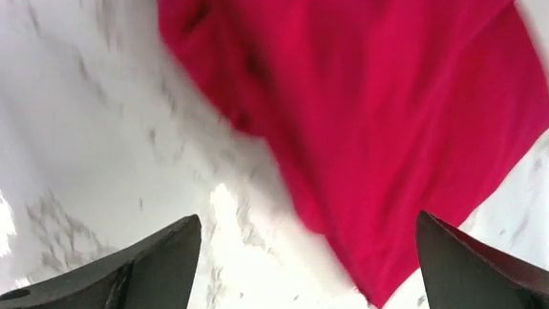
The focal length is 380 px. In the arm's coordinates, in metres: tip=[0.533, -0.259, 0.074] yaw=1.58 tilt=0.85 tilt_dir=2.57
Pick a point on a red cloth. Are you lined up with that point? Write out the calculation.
Red cloth: at (380, 63)
Spot straight below the gripper: (244, 190)
Offset right in the picture ≈ 0.057 m
Offset up in the picture ≈ 0.065 m
Picture right, in the arm's axes = (cos(yaw), sin(yaw)) = (cos(1.58), sin(1.58)) = (-0.009, 1.000)
Picture up, in the arm's axes = (-sin(yaw), cos(yaw)) = (-1.000, -0.009)
Move = offset right × picture right + offset up × picture up = 0.057 × (-0.009, 1.000) + 0.065 × (-1.000, -0.009) = (-0.066, 0.056) m
Target = tip + move = (0.533, -0.259) + (-0.066, 0.056) = (0.467, -0.203) m
Distance to move = √((-0.066)² + 0.056²) = 0.087 m
Lined up (within 0.02 m)? 0.087 ≥ 0.02, so no
